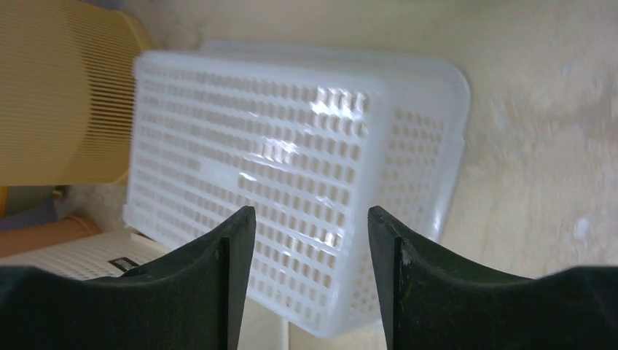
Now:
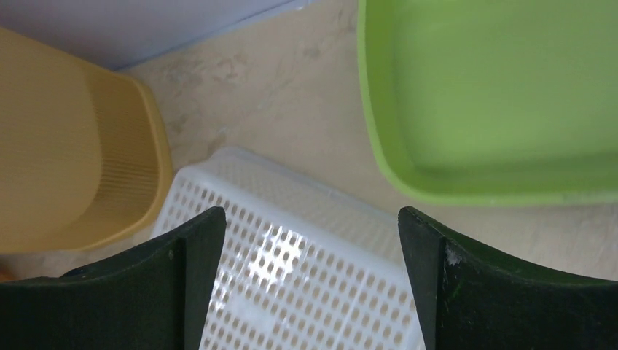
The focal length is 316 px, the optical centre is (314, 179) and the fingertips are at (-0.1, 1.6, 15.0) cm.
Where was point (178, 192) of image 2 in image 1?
[146, 79]
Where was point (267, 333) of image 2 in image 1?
[235, 188]
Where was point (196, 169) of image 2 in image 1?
[159, 53]
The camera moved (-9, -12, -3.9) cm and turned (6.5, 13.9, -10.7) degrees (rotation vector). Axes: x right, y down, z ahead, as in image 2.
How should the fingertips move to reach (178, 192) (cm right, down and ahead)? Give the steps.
Same point in image 1: (146, 79)
Lens distortion: small
Without the rotation = (146, 79) rotated by (-6.5, -13.9, 10.7) degrees = (64, 63)
Parallax in y = 63 - 192 = -129 px
Pixels from centre = 63 - 179 = -116 px
Depth = (focal length × move down - pixels from centre × move ahead) / parallax = (316 × (-12) - (-116) × (-3.9)) / (-129) = (-3792 - 452.4) / (-129) = -4244.4 / (-129) = 32.9 cm
Right of the camera = (x - centre x) × depth / focal length = (178 - 314) × 32.9 / 316 = -14.2 cm
Down from the camera = (y - centre y) × depth / focal length = (192 - 179) × 32.9 / 316 = 1.4 cm
Offset = (right, down, depth) - fingertips = (-14.2, 1.4, 32.9) - (-0.1, 1.6, 15.0) = (-14.1, -0.2, 17.9) cm
Would closing now pinch that exact spot? no
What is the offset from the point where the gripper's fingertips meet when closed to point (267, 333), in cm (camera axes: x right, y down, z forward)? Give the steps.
Same point in image 1: (235, 188)
Lens distortion: small
Without the rotation = (235, 188) rotated by (-6.5, -13.9, 10.7) degrees = (142, 203)
Parallax in y = 203 - 333 = -130 px
Pixels from centre = 203 - 179 = 24 px
Depth = (focal length × move down - pixels from centre × move ahead) / parallax = (316 × (-12) - 24 × (-3.9)) / (-130) = (-3792 - (-93.6)) / (-130) = -3698.4 / (-130) = 28.4 cm
Right of the camera = (x - centre x) × depth / focal length = (267 - 314) × 28.4 / 316 = -4.2 cm
Down from the camera = (y - centre y) × depth / focal length = (333 - 179) × 28.4 / 316 = 13.8 cm
Offset = (right, down, depth) - fingertips = (-4.2, 13.8, 28.4) - (-0.1, 1.6, 15.0) = (-4.1, 12.2, 13.4) cm
Would closing now pinch that exact spot? no
